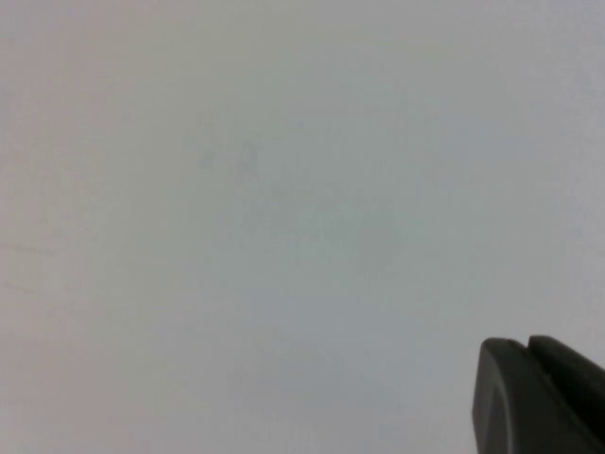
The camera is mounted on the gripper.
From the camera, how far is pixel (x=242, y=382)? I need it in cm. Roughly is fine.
Estimated at 59cm.
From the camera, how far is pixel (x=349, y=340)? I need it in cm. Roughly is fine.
Estimated at 57cm.
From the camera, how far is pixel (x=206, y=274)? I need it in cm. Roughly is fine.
Estimated at 58cm.
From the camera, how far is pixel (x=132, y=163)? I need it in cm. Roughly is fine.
Estimated at 58cm.
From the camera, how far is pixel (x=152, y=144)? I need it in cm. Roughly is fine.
Estimated at 57cm.
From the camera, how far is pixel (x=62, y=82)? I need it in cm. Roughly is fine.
Estimated at 57cm.
